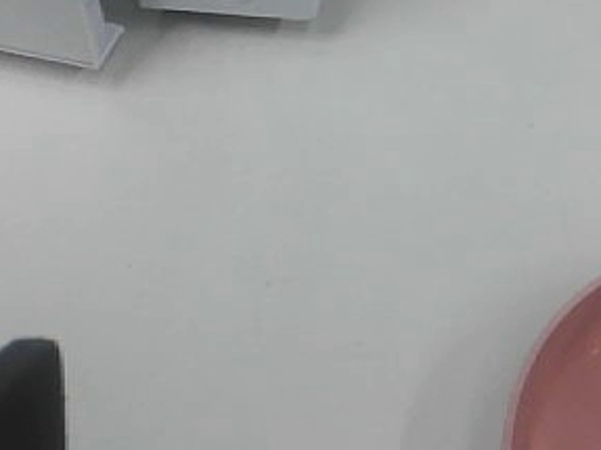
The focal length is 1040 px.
How far away does pixel (591, 405) sit from the point where this was shot?
37.3 centimeters

Please report the distance between the lens and pixel (124, 178).
47.8 centimeters

Depth to pixel (225, 116), please.
50.1 centimeters

how far pixel (365, 185) from pixel (591, 258)
10.3 centimeters

Estimate the camera's range to pixel (365, 185).
46.3 centimeters

Next, the distance between pixel (225, 116) and pixel (493, 53).
13.7 centimeters

If I'm looking through this camera, how far away is pixel (352, 141)?
48.2 centimeters

Say the depth of pixel (591, 258).
42.7 centimeters

